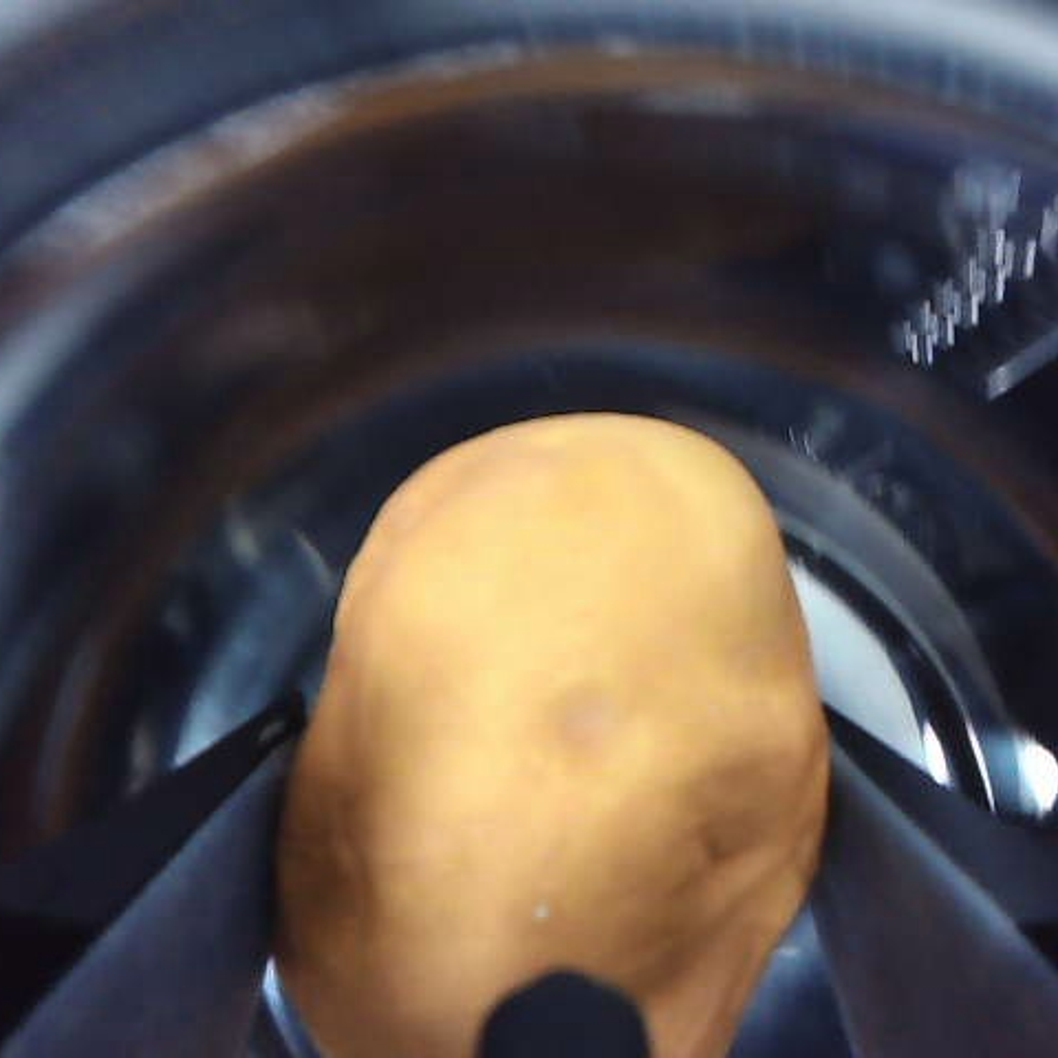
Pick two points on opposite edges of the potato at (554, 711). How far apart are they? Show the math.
True size: about 5.3 cm
Opposite edges: (554, 417), (554, 970)
Size in the image = 970 - 417 = 553 px
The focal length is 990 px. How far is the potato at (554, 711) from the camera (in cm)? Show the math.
Distance from the camera = focal length * true size / size in the image = 990 * 5.3 / 553 = 9.5 cm
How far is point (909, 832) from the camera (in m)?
0.096
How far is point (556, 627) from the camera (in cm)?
8.8
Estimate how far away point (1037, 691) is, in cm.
17.5
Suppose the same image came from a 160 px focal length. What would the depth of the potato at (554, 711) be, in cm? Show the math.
Distance from the camera = focal length * true size / size in the image = 160 * 5.3 / 553 = 1.5 cm
